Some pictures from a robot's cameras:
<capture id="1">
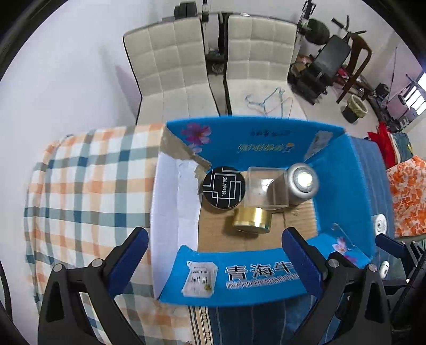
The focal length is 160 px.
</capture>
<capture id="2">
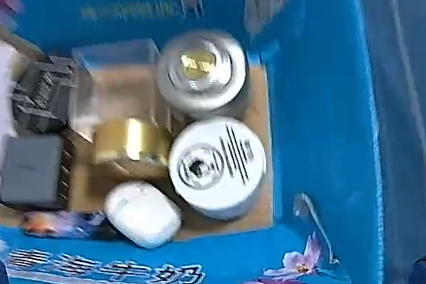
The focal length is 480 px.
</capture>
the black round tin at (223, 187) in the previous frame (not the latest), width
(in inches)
2.9
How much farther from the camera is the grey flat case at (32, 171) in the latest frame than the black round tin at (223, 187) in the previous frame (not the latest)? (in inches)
2.5
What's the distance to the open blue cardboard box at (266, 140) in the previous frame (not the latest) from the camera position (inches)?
10.8
